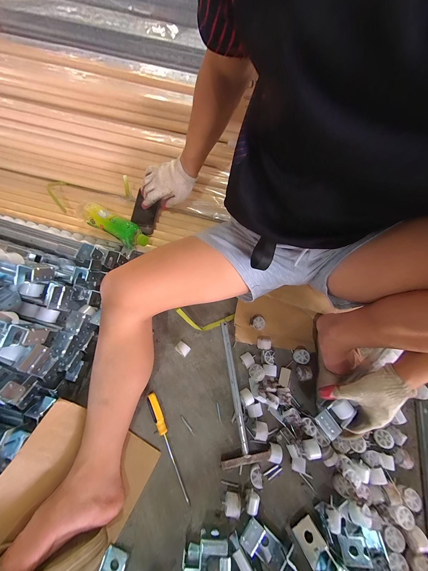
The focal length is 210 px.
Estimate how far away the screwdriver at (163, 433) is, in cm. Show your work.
Edge pixels: (150, 392), (188, 505)
True size across the line of sight ≈ 25.9 cm
Apparent size = sqrt((188 - 150)^2 + (505 - 392)^2) = 119 px
Depth = focal length * true size / apparent size = 210 * 25.9 / 119 = 45.7 cm
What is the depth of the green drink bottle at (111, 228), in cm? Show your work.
Edge pixels: (83, 206), (146, 246)
True size across the line of sight ≈ 21.1 cm
Apparent size = sqrt((146 - 83)^2 + (246 - 206)^2) = 75 px
Depth = focal length * true size / apparent size = 210 * 21.1 / 75 = 59.1 cm
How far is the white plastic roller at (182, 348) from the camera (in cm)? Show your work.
Edge pixels: (176, 344), (188, 354)
True size across the line of sight ≈ 3.9 cm
Apparent size = sqrt((188 - 176)^2 + (354 - 344)^2) = 16 px
Depth = focal length * true size / apparent size = 210 * 3.9 / 16 = 51.2 cm
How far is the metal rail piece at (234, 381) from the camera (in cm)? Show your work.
Edge pixels: (223, 322), (245, 455)
True size across the line of sight ≈ 30.5 cm
Apparent size = sqrt((245 - 223)^2 + (455 - 322)^2) = 135 px
Depth = focal length * true size / apparent size = 210 * 30.5 / 135 = 47.4 cm
